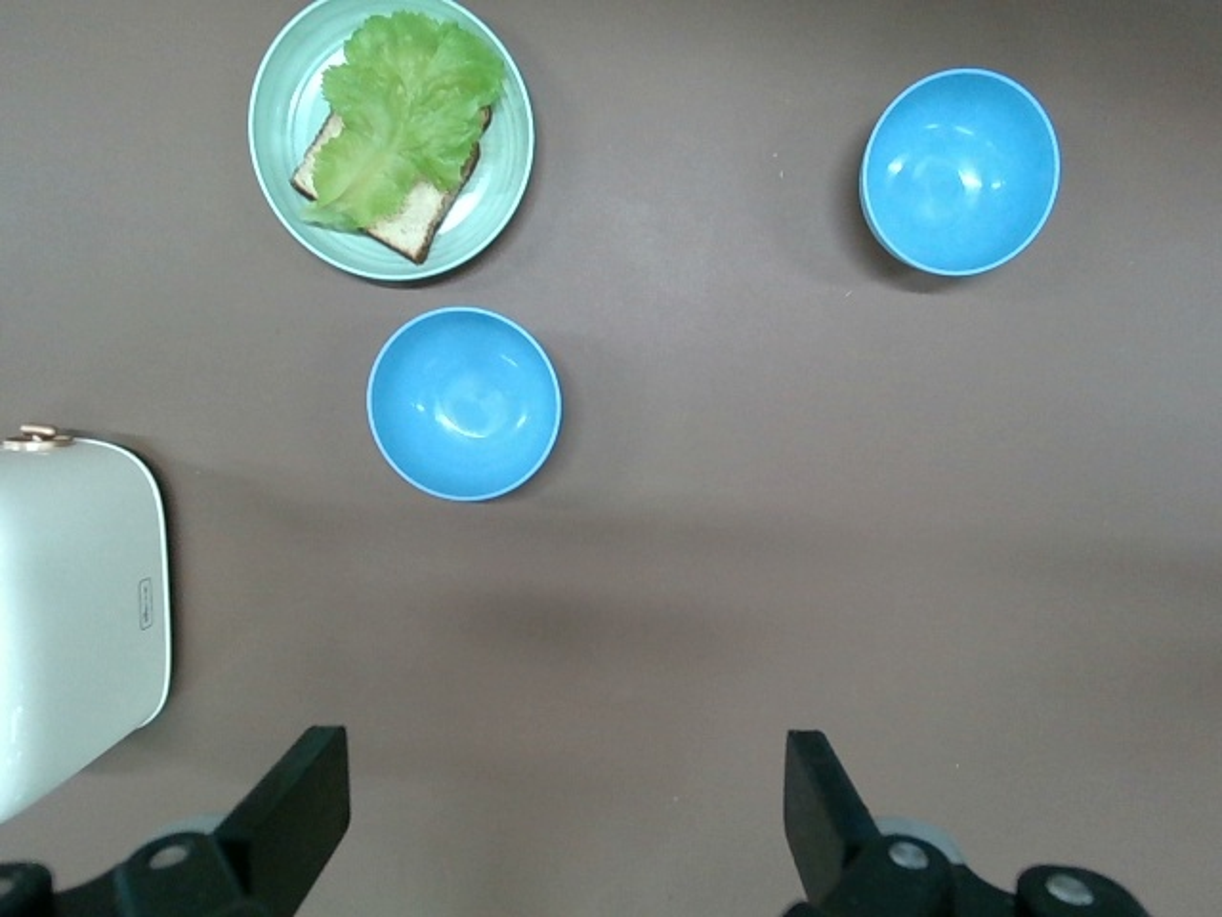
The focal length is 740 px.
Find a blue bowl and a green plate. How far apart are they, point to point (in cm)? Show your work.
Blue bowl: pixel (961, 167), depth: about 53.6 cm
Green plate: pixel (291, 109), depth: about 52.8 cm
Offset in the image plane: about 48.7 cm
Depth offset = 53.6 - 52.8 = 0.8 cm
Total distance = sqrt(offset in the image plane^2 + depth offset^2) = sqrt(48.7^2 + 0.8^2) = 48.7 cm
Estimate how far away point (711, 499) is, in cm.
57.9
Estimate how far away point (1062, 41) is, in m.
0.534
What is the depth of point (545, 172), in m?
0.545
